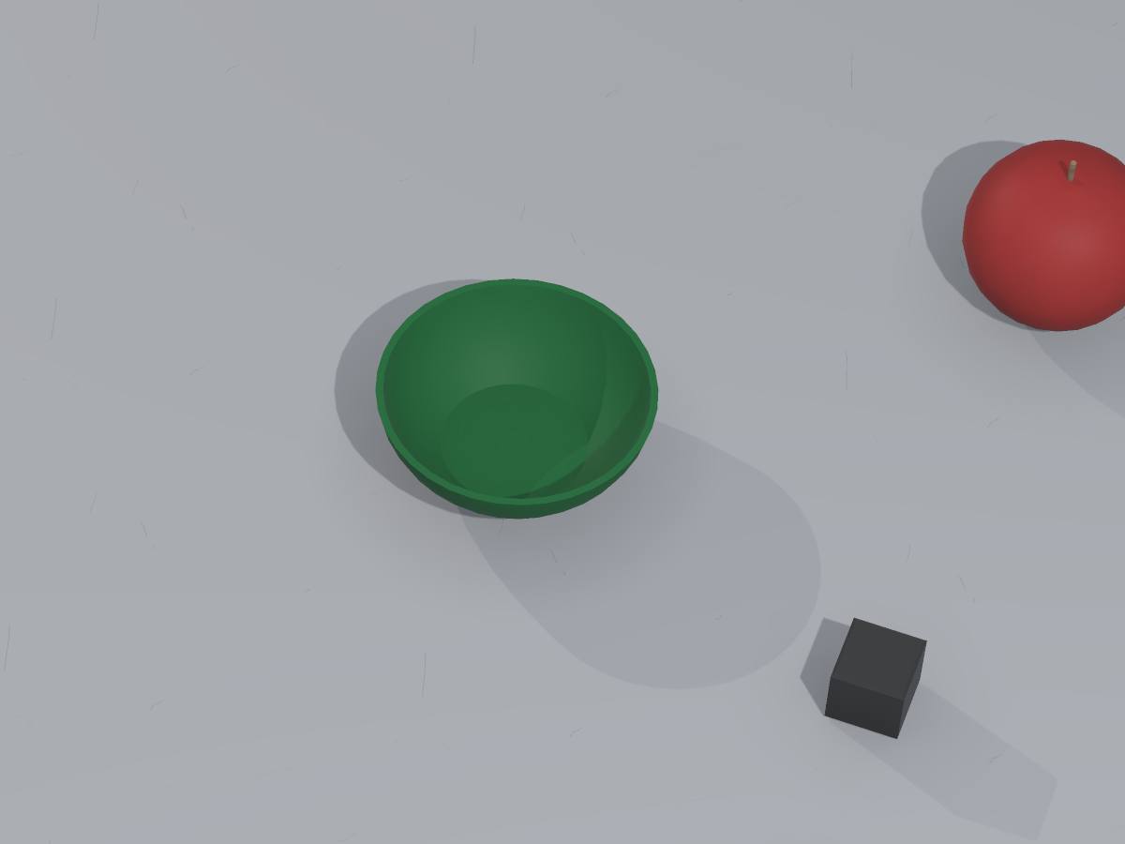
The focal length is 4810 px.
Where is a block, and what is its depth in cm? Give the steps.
Position in the image: (875, 678)
Edge pixels: (859, 726), (890, 629)
Size in the image = √((890 - 859)² + (726 - 629)²) = 102 px
Actual size ≈ 3.9 cm
Depth = focal length × actual size / size in the image = 4810 × 3.9 / 102 = 183.9 cm
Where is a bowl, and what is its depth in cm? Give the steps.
Position in the image: (517, 397)
Edge pixels: (393, 336), (635, 457)
Size in the image = √((635 - 393)² + (457 - 336)²) = 271 px
Actual size ≈ 11.1 cm
Depth = focal length × actual size / size in the image = 4810 × 11.1 / 271 = 197.0 cm
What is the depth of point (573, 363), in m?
1.94
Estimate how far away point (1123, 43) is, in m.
2.07
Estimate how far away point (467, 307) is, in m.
1.93
